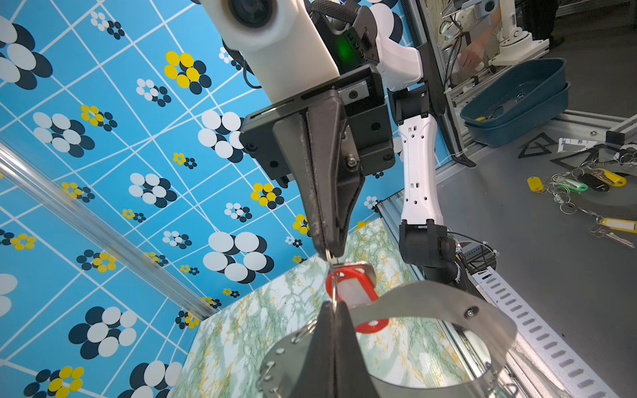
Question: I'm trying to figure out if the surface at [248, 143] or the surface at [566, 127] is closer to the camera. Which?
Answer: surface at [248, 143]

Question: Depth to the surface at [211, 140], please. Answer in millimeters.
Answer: 589

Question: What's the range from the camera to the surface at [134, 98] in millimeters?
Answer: 524

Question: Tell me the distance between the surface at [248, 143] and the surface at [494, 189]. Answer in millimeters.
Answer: 609

